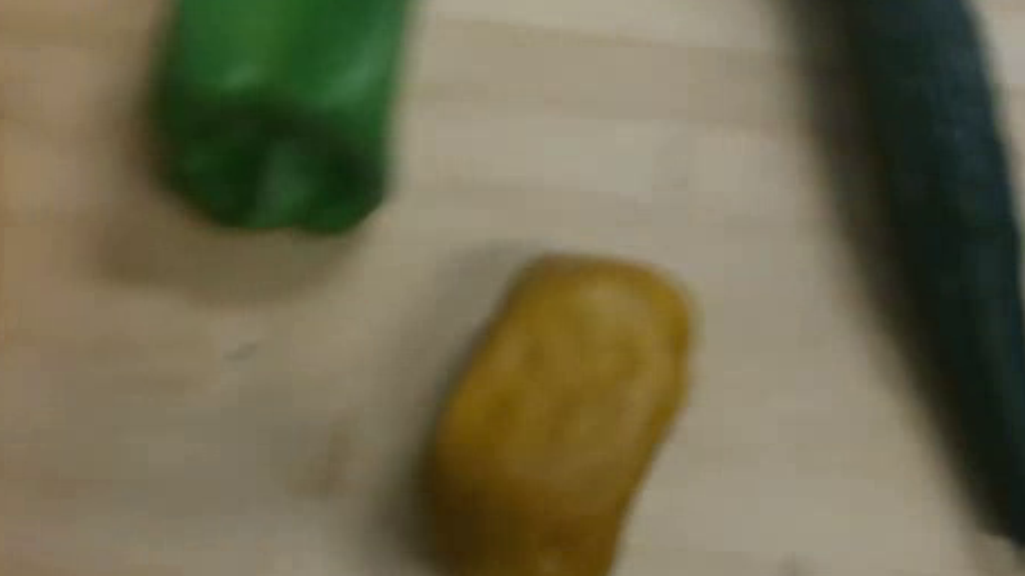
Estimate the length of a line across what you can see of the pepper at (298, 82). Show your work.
Real size ≈ 5.8 cm
Endpoints: (151, 72), (398, 89)
Apparent size = √((398 − 151)² + (89 − 72)²) = 248 px
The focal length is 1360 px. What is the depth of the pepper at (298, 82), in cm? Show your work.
Depth = focal length × real size ÷ apparent size = 1360 × 5.8 ÷ 248 = 31.8 cm
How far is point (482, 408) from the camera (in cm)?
32.6
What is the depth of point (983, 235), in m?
0.359
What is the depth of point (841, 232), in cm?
38.0
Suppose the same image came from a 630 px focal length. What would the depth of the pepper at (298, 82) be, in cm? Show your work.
Depth = focal length × real size ÷ apparent size = 630 × 5.8 ÷ 248 = 14.7 cm
